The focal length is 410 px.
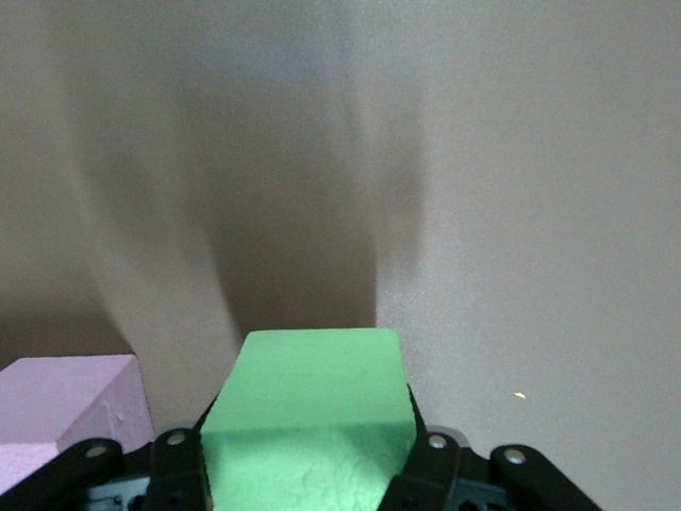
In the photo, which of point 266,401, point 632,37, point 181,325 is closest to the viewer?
point 266,401

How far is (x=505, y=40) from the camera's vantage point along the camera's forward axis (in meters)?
0.162

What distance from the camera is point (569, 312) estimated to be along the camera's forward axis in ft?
0.650

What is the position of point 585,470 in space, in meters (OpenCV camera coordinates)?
(0.135, 0.117, 0.228)

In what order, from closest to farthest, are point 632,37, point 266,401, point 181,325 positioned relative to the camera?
point 266,401 < point 632,37 < point 181,325

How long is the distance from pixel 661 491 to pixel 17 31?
384 mm

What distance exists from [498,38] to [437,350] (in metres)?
0.140

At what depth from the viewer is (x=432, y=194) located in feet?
0.593

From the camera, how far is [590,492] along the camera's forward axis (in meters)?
0.232

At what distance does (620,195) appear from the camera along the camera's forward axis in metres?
0.181

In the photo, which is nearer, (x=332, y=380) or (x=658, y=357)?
(x=332, y=380)

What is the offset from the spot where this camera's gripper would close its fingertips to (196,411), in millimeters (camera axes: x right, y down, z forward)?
(-67, 17, 52)

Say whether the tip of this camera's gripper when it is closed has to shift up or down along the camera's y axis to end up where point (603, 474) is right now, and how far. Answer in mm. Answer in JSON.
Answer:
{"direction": "down", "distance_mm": 57}

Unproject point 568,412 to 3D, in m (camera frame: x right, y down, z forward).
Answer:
(0.119, 0.080, 0.216)

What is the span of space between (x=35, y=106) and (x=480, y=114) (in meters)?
0.184

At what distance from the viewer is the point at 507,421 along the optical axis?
0.713 feet

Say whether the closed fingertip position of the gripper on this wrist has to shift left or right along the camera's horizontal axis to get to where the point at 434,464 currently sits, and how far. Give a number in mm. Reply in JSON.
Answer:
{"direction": "right", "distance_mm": 33}

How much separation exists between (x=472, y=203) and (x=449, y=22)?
2.88 inches

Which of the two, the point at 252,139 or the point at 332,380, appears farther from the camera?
the point at 252,139

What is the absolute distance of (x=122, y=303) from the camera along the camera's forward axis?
0.197 metres

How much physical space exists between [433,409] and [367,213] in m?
0.110

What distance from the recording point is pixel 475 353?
0.205m

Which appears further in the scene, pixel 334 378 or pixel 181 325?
pixel 181 325

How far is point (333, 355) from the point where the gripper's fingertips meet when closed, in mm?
37

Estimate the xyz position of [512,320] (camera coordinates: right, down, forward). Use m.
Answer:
(0.082, 0.030, 0.199)

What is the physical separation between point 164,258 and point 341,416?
12.1 centimetres

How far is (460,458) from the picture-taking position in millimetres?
109
